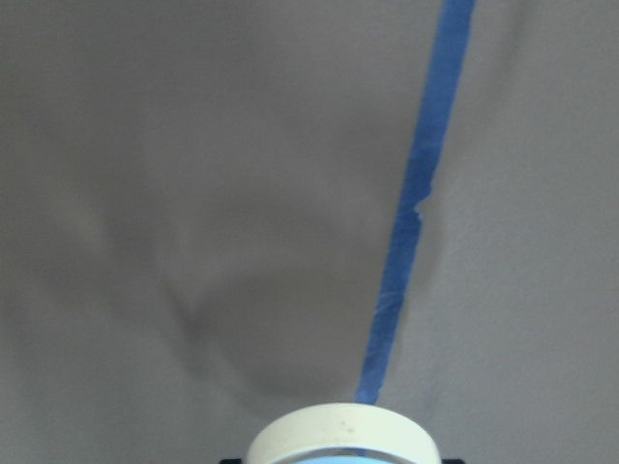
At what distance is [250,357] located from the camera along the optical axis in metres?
0.174

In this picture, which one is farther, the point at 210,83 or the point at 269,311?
the point at 269,311

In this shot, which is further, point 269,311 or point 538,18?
point 269,311

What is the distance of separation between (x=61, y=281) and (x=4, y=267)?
19 mm

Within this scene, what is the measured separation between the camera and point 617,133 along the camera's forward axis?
13.8 cm

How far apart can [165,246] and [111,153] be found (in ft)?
0.114

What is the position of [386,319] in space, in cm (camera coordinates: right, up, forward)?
(2.8, -3.2, 16.6)

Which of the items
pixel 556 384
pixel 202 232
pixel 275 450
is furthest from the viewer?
pixel 556 384

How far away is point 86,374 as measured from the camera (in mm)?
176

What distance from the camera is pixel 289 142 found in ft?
0.454

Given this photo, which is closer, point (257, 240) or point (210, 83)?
point (210, 83)

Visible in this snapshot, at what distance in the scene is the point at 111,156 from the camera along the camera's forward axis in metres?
0.139

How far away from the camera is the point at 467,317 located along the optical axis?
0.167 m

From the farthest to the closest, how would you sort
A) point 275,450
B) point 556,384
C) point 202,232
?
point 556,384 → point 202,232 → point 275,450

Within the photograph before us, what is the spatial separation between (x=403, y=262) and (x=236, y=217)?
5.9cm

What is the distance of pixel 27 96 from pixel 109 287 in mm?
67

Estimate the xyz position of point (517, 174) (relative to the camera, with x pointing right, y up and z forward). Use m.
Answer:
(0.067, 0.019, 0.144)

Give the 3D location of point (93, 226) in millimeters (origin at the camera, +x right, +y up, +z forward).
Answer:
(-72, 2, 149)

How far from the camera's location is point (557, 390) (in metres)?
0.183

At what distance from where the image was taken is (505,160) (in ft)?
0.465

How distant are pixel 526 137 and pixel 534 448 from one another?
141 mm

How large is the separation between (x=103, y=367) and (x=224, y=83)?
0.392 ft

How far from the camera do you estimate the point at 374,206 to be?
0.148m
